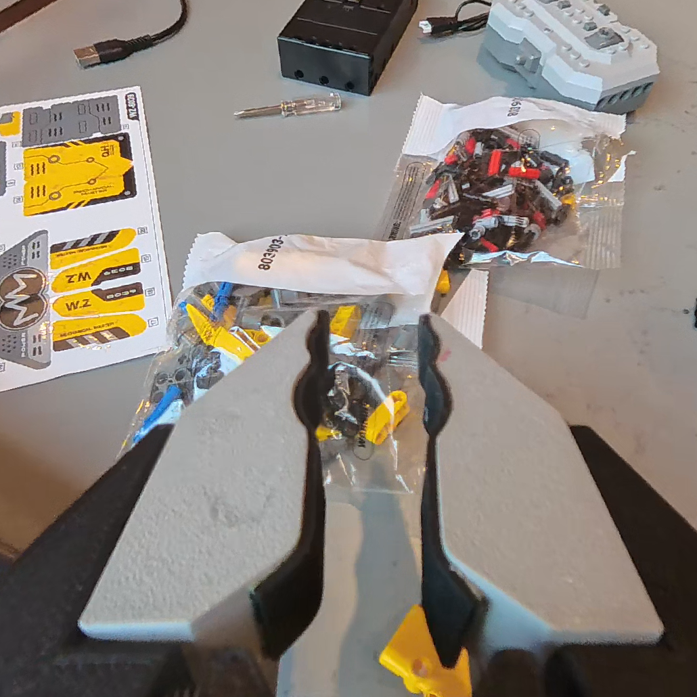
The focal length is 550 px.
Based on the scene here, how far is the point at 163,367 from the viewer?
0.217 meters

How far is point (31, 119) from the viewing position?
323 mm

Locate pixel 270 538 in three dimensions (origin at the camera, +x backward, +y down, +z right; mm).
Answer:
(-74, 26, -11)

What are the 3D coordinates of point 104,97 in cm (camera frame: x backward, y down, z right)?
(-33.4, -14.6, -14.3)

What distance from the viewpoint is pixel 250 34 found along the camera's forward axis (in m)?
0.367

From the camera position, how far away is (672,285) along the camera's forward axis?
25.5cm

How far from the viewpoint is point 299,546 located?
73 millimetres

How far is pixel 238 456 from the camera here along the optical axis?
3.45 inches

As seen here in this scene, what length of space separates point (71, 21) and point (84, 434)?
0.300 meters

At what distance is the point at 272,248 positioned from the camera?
0.775ft

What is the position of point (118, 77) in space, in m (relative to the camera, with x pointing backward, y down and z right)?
(-0.343, -0.161, -0.138)

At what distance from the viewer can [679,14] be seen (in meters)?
0.375

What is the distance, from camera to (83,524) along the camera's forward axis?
0.253 ft
